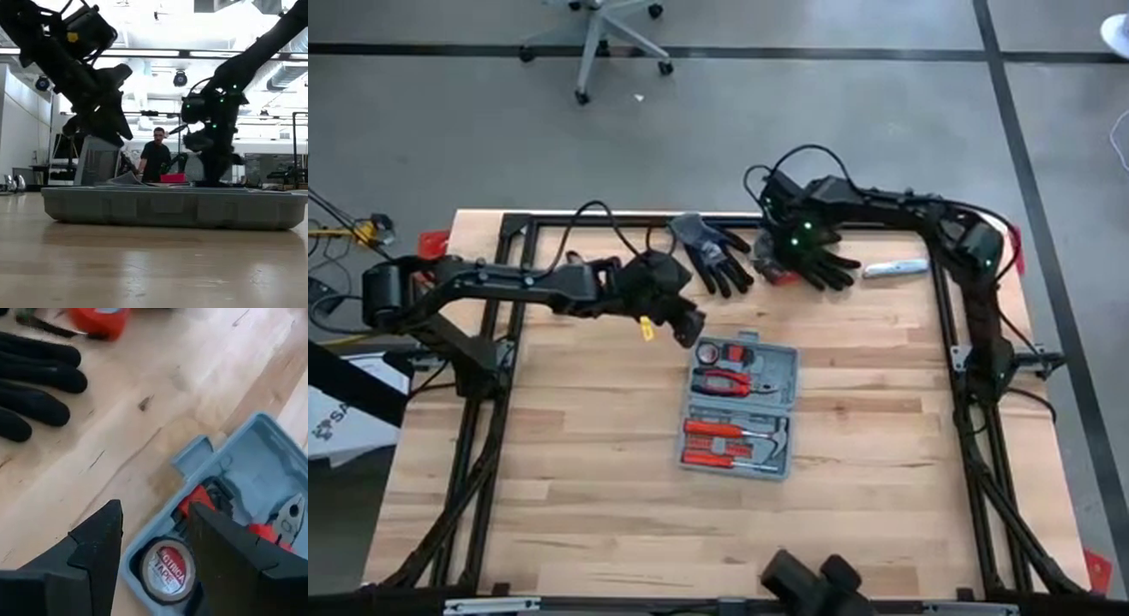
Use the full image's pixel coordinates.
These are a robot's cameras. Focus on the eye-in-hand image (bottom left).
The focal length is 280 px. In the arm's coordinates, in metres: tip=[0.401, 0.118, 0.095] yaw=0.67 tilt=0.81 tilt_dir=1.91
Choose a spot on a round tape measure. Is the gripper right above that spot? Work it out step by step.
Round tape measure: pixel (166, 566)
Spot straight below the gripper: (97, 544)
Gap right in the image ≈ 0.046 m
Gap up in the image ≈ -0.015 m
Image right, in the arm's axes = (cos(yaw), sin(yaw)) = (cos(0.67), sin(0.67)) = (0.784, 0.621)
Image up, in the arm's axes = (-sin(yaw), cos(yaw)) = (-0.621, 0.784)
Move = gap right · image right + gap up · image up = 0.046 · (0.784, 0.621) + (-0.015) · (-0.621, 0.784) = (0.045, 0.017) m
New position = tip + move = (0.401, 0.118) + (0.045, 0.017) = (0.446, 0.135) m
Distance to move = √(0.045² + 0.017²) = 0.048 m
Lined up (within 0.02 m)? 0.048 ≥ 0.02, so no
